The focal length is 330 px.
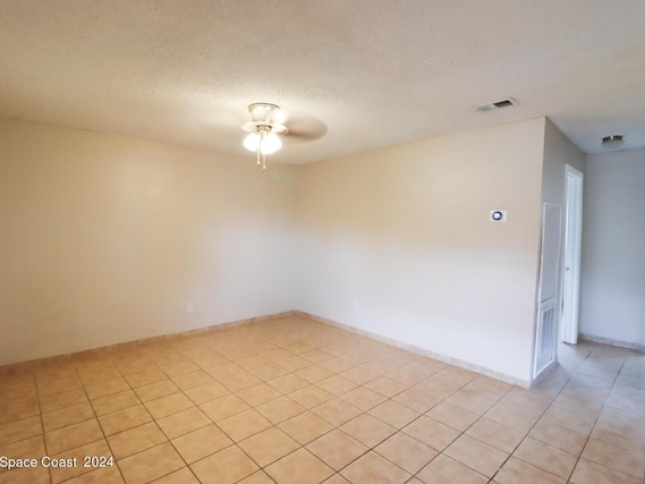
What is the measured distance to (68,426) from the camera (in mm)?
2270

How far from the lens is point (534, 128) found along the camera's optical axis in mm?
2928

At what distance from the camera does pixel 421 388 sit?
2992 mm

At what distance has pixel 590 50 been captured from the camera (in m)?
1.81

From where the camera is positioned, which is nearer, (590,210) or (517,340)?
(517,340)

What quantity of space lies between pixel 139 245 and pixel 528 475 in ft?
13.1

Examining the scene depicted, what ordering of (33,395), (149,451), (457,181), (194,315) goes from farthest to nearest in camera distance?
(194,315) > (457,181) > (33,395) > (149,451)

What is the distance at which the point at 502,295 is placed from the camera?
317 centimetres

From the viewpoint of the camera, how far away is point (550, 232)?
3.17m

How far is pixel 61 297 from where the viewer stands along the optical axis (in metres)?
3.33

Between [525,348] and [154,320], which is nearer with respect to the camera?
[525,348]

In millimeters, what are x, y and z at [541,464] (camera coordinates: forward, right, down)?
(2051, 1325, 1349)

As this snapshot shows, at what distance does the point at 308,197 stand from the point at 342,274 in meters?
1.34

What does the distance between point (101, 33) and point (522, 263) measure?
3483 millimetres

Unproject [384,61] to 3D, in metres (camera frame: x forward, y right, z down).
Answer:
(1.97, 0.36, -1.06)

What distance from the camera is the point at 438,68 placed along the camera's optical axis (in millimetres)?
2040

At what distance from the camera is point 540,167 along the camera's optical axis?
2931 millimetres

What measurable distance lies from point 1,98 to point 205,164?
79.3 inches

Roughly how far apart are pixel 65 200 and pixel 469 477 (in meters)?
4.11

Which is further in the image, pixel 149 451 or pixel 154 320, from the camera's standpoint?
pixel 154 320

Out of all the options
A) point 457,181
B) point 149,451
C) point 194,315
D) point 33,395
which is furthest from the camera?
point 194,315

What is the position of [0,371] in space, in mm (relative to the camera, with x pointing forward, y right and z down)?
(3010, -2981, 1196)

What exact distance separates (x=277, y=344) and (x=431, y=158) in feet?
9.12
